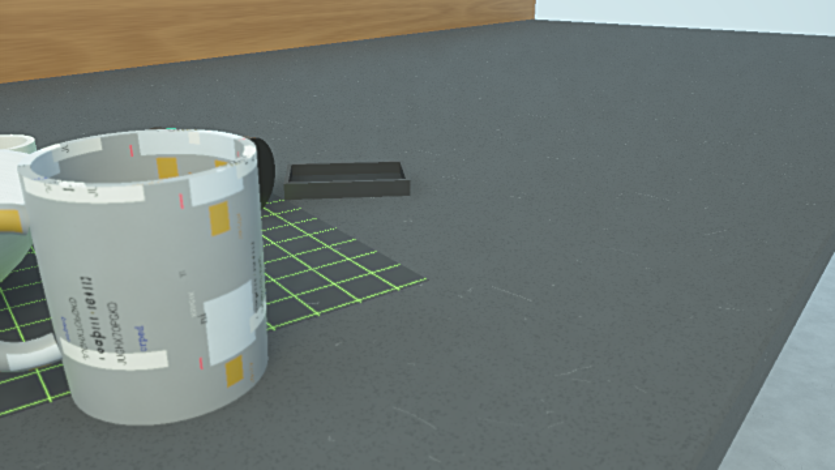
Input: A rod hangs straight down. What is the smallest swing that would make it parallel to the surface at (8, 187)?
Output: Approx. 28 degrees
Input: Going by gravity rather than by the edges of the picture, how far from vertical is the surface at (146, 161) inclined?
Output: Approx. 0 degrees
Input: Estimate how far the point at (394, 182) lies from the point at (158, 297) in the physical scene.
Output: Approx. 25.7 cm
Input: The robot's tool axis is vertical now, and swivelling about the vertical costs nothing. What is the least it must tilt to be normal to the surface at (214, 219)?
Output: Approx. 89 degrees
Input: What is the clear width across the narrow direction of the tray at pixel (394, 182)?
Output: Approx. 4.3 cm
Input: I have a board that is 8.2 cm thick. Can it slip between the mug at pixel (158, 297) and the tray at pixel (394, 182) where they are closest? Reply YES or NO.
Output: YES
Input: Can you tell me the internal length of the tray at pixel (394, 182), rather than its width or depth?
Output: Approx. 7.7 cm
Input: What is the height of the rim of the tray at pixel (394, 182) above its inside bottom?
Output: Approx. 0.8 cm
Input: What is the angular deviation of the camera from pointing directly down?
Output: Approx. 69 degrees
